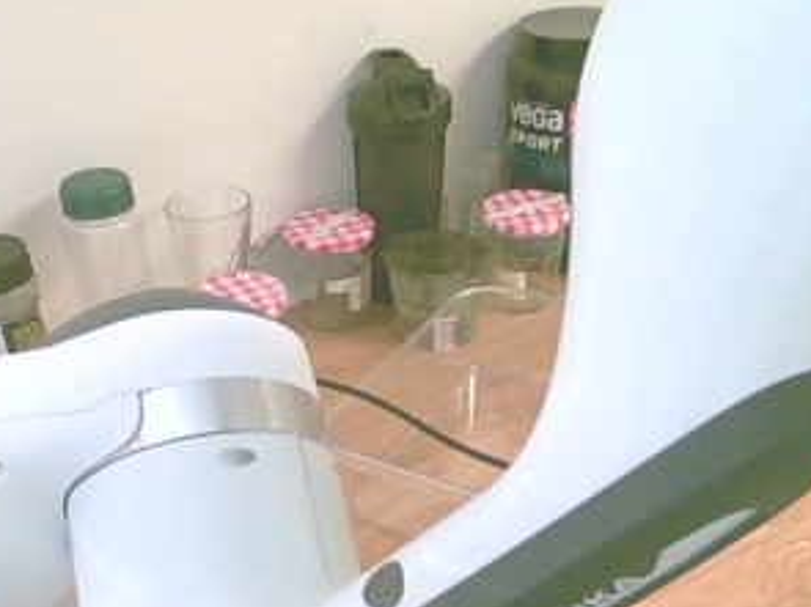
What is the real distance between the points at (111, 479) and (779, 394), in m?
0.202
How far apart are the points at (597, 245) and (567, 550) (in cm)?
7.0
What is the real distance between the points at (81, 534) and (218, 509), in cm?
5.4
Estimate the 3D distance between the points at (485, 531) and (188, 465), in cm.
11.0
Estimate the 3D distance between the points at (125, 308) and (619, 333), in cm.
18.9
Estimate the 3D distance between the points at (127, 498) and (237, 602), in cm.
5.1
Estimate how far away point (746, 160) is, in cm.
22.0
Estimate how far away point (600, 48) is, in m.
0.244
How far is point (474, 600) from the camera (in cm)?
27.0
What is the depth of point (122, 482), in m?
0.346
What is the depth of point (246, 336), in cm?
36.3
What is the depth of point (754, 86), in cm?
21.7
